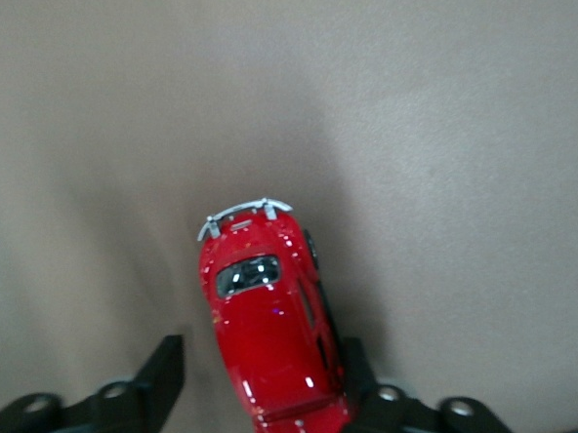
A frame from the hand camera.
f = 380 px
Distance between the spot at pixel (236, 199) and the red beetle toy at pixel (268, 325) please
Tell me briefly.
It's about 5.7 centimeters.
Looking at this photo, is the red beetle toy at pixel (268, 325) or the spot at pixel (236, 199) farther from where the picture was taken? Tell me briefly.
The spot at pixel (236, 199) is further away.
How much distance separates the camera from the spot at pixel (549, 419)? Tell me briefly.
Close to 16.0 centimeters.
Please compute the straight-line distance between the spot at pixel (235, 290) and the spot at pixel (444, 232). Tell me briefly.
It's about 8.9 centimeters.
camera to the spot at pixel (235, 290) distance pls
Tell me briefly.
The camera is 13.1 centimeters from the spot at pixel (235, 290).
